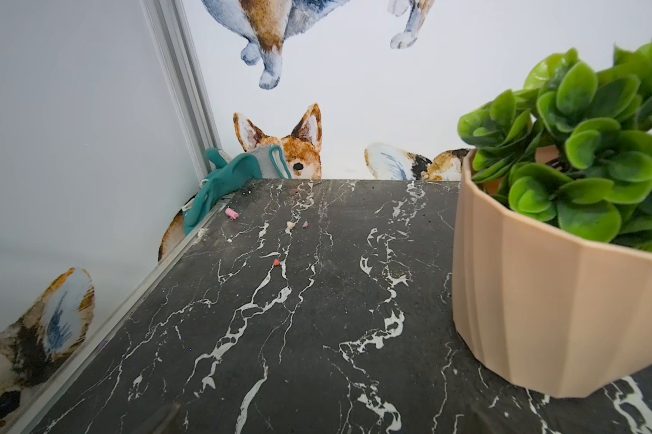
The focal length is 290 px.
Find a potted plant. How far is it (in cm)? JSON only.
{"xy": [604, 246], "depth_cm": 11.3}
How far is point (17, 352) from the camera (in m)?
0.260
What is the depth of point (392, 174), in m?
0.470
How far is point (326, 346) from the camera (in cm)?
23.4
